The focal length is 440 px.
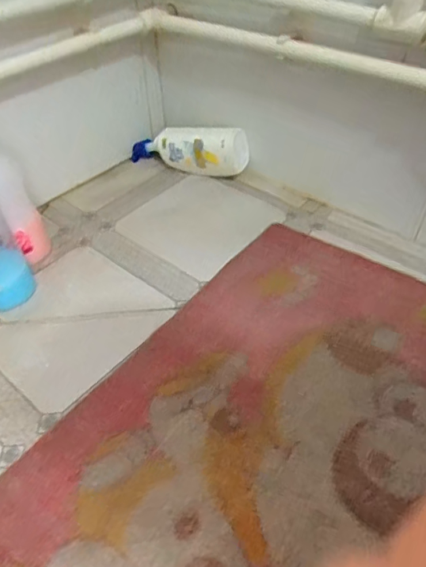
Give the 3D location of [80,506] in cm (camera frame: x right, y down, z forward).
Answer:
(-14.5, 24.4, 48.3)

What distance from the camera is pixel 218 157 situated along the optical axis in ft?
2.914

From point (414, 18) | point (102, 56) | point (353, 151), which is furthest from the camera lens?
point (102, 56)

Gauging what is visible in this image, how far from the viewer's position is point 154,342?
2.123ft

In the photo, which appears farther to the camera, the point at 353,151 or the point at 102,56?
the point at 102,56

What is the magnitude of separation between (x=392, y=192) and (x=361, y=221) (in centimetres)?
8.5

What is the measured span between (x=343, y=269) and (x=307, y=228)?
119mm

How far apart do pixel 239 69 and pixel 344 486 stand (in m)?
0.690

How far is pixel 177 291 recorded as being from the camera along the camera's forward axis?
0.709 m

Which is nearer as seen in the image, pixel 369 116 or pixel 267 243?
pixel 369 116

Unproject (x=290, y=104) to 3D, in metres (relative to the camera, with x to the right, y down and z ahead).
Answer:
(0.138, -0.320, 0.788)

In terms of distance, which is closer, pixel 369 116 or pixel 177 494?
pixel 177 494

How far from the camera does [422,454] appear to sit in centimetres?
51.1

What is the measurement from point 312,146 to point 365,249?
0.711 feet

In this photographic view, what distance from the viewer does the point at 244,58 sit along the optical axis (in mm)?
771

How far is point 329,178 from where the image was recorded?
2.737 ft

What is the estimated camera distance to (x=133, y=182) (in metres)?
0.962

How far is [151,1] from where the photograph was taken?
87.6 cm

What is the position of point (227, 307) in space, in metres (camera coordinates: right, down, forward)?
(0.023, 0.038, 0.687)

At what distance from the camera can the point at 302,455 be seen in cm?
51.5

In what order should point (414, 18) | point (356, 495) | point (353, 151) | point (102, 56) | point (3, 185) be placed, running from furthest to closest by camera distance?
point (102, 56)
point (353, 151)
point (3, 185)
point (414, 18)
point (356, 495)

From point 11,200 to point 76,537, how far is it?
1.588 ft

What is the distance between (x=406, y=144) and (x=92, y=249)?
1.793 feet
